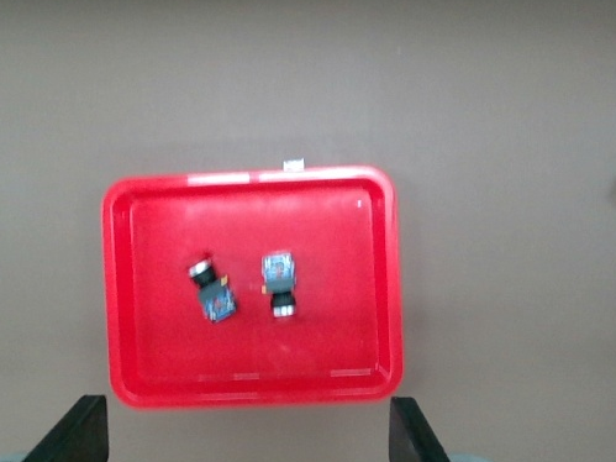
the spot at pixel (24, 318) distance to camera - 22 in
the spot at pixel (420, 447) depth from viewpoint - 5 in
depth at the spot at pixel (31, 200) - 22 in
